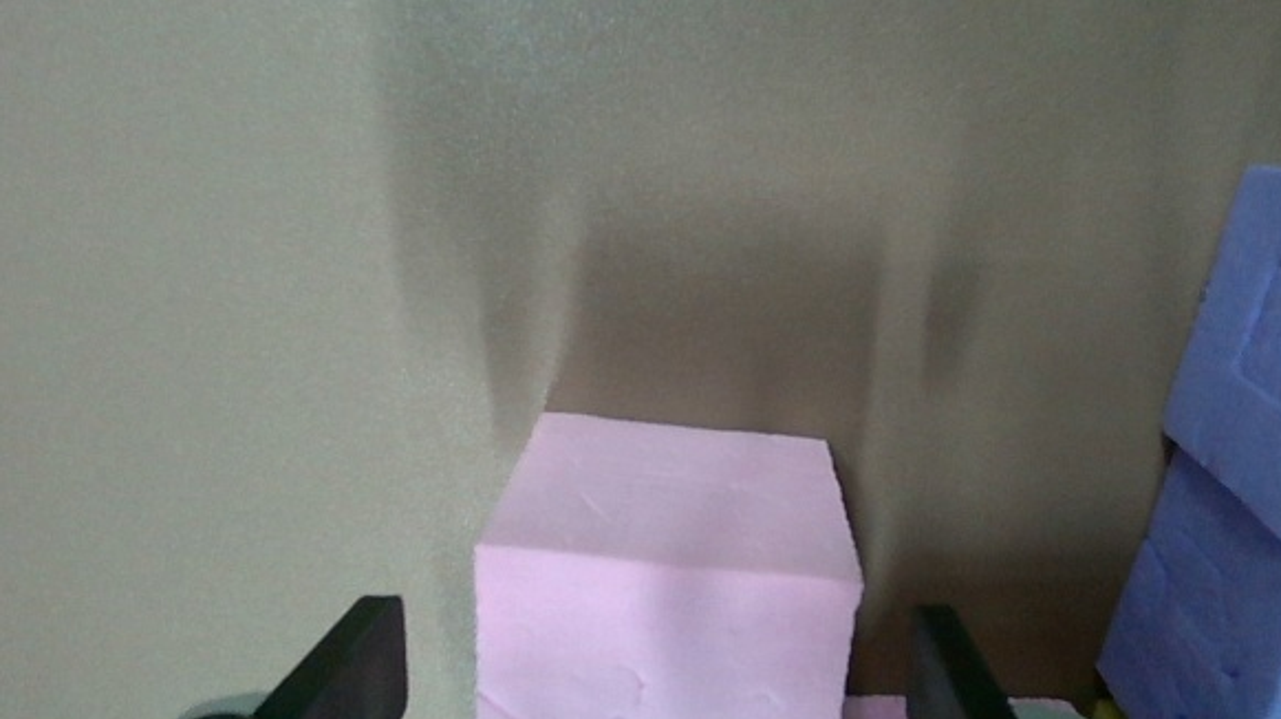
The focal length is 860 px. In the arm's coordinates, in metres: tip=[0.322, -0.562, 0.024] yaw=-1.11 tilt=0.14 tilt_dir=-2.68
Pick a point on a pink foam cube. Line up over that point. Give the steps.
Pink foam cube: at (664, 669)
Spot straight below the gripper: (658, 647)
Offset right in the image ≈ 0.004 m
Offset up in the image ≈ 0.014 m, ignoring height (the point only appears below the landing spot because of the viewpoint)
Image right, in the arm's axes = (cos(yaw), sin(yaw)) = (cos(-1.11), sin(-1.11)) = (0.445, -0.896)
Image up, in the arm's axes = (-sin(yaw), cos(yaw)) = (0.896, 0.445)
Move = offset right × image right + offset up × image up = 0.004 × (0.445, -0.896) + 0.014 × (0.896, 0.445) = (0.014, 0.003) m
Target = tip + move = (0.322, -0.562) + (0.014, 0.003) = (0.336, -0.559) m
Length of the move = √(0.014² + 0.003²) = 0.014 m
Lined up already (within 0.02 m)? 0.014 < 0.02, so yes
